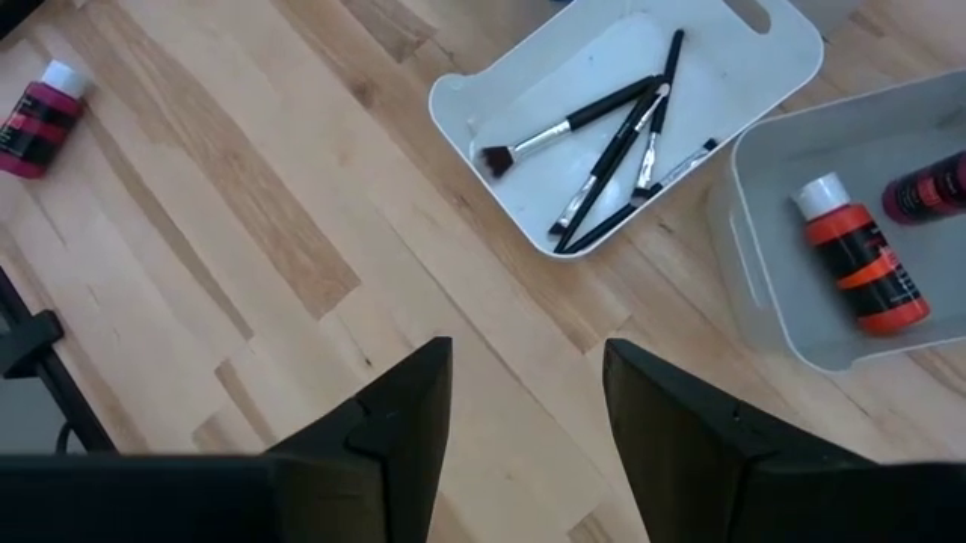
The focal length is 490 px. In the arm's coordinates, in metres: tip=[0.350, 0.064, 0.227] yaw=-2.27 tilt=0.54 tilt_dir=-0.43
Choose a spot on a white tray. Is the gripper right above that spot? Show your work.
White tray: pixel (595, 50)
Where the gripper would land: (553, 356)
Gap right in the picture ≈ 0.035 m
Gap up in the picture ≈ 0.224 m
Picture right, in the arm's axes = (cos(yaw), sin(yaw)) = (cos(-2.27), sin(-2.27)) = (-0.644, -0.765)
Picture up, in the arm's axes = (-sin(yaw), cos(yaw)) = (0.765, -0.644)
Move = gap right * picture right + gap up * picture up = 0.035 * (-0.644, -0.765) + 0.224 * (0.765, -0.644) = (0.149, -0.171) m
Goal = tip + move = (0.350, 0.064) + (0.149, -0.171) = (0.499, -0.107) m
Distance to move = sqrt(0.149^2 + (-0.171)^2) = 0.227 m
Lined up (within 0.02 m)? 0.227 >= 0.02, so no
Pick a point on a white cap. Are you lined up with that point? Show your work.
White cap: pixel (820, 198)
Where the gripper would land: (553, 356)
Gap right in the picture ≈ 0.167 m
Gap up in the picture ≈ 0.098 m
Picture right, in the arm's axes = (cos(yaw), sin(yaw)) = (cos(-2.27), sin(-2.27)) = (-0.644, -0.765)
Picture up, in the arm's axes = (-sin(yaw), cos(yaw)) = (0.765, -0.644)
Move = gap right * picture right + gap up * picture up = 0.167 * (-0.644, -0.765) + 0.098 * (0.765, -0.644) = (-0.033, -0.191) m
Goal = tip + move = (0.350, 0.064) + (-0.033, -0.191) = (0.317, -0.127) m
Distance to move = sqrt((-0.033)^2 + (-0.191)^2) = 0.194 m
Lined up (within 0.02 m)? 0.194 >= 0.02, so no
